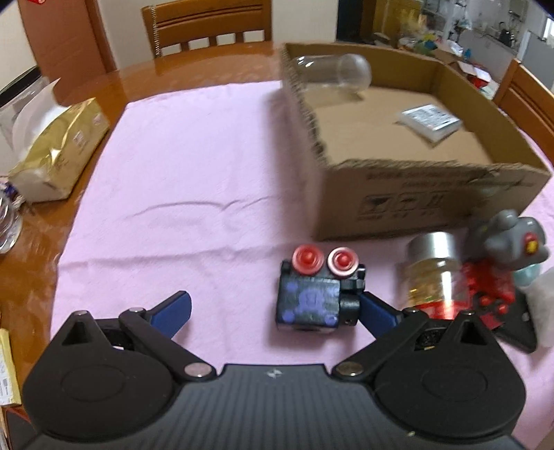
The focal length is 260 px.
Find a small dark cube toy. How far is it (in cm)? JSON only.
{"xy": [320, 288], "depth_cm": 13.6}
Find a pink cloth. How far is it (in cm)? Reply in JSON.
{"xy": [193, 202], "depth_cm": 21.0}
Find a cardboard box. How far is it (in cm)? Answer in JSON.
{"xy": [374, 178], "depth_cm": 13.2}
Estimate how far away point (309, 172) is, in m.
0.164
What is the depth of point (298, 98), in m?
0.172
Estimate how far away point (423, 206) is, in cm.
15.8
